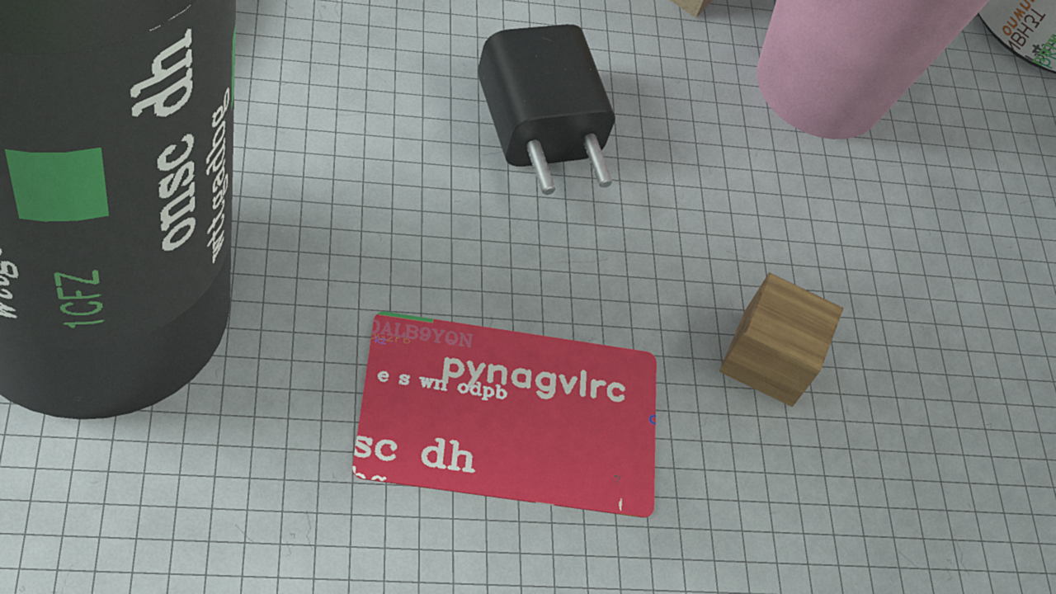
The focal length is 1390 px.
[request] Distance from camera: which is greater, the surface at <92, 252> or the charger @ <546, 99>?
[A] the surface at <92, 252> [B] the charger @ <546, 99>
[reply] [B] the charger @ <546, 99>
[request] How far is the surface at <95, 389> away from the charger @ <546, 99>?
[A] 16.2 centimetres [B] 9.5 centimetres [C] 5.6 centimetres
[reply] [A] 16.2 centimetres
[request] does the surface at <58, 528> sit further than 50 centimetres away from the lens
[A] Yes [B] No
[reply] [B] No
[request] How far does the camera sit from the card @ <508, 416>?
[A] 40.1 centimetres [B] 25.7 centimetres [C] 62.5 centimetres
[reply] [A] 40.1 centimetres
